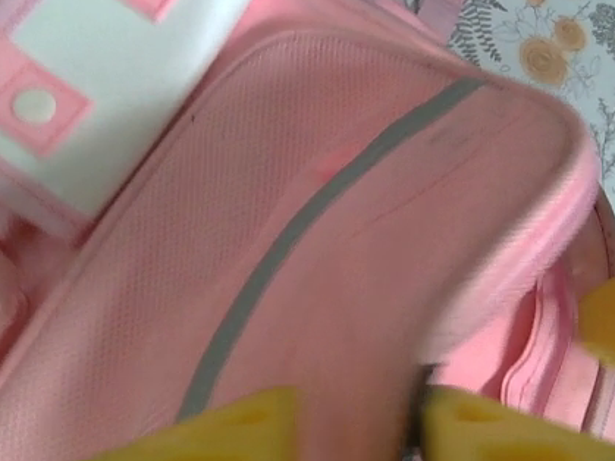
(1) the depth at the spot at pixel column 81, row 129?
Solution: 0.187 meters
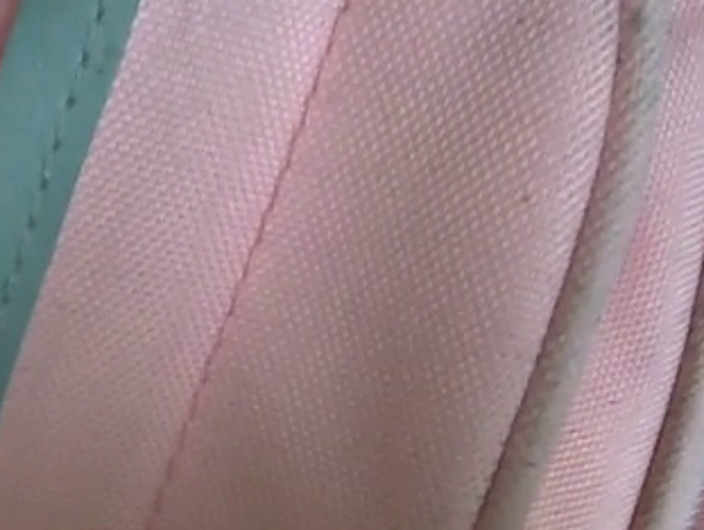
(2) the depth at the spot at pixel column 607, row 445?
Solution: 0.104 meters
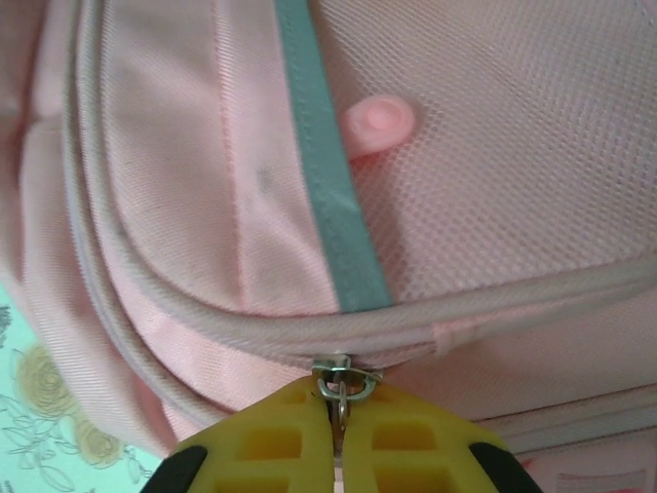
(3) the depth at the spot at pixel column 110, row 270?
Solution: 0.116 meters
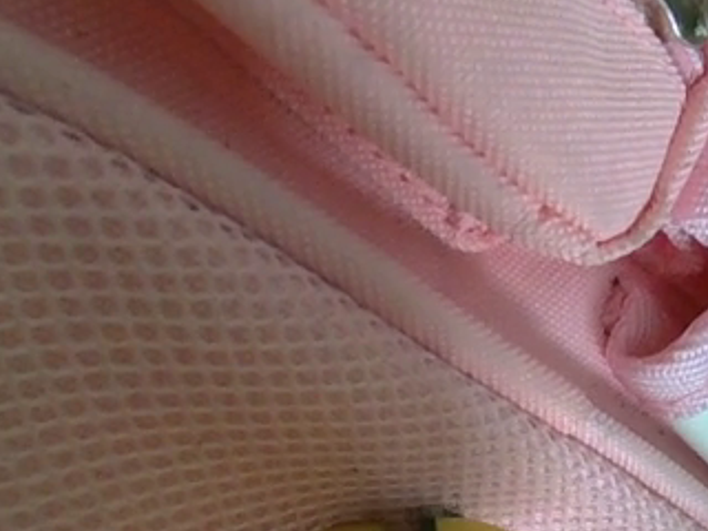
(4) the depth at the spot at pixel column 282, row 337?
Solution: 0.070 meters
